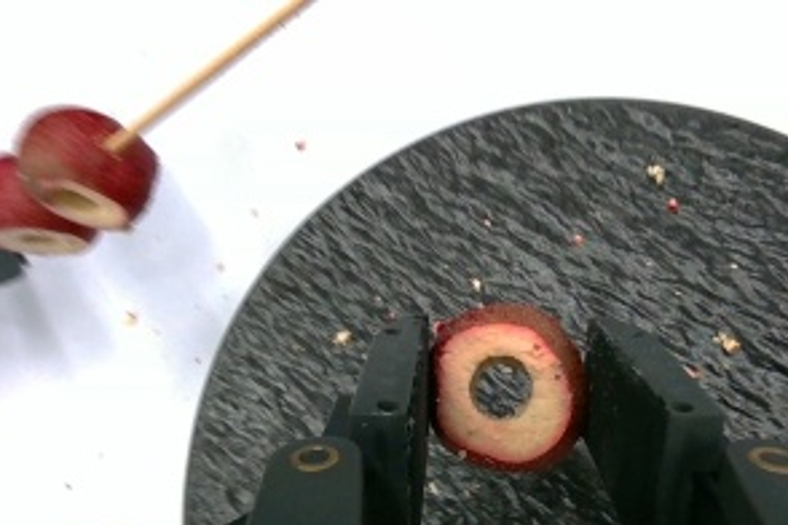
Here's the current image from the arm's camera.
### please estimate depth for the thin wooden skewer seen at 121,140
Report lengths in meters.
Looks like 0.133 meters.

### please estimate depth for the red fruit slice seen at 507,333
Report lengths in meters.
Looks like 0.084 meters.

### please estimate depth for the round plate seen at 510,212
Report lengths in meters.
Looks like 0.176 meters.

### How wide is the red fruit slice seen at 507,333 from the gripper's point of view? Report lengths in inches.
0.9 inches, roughly.

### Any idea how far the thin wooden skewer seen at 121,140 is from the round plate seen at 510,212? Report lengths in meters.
Just about 0.103 meters.

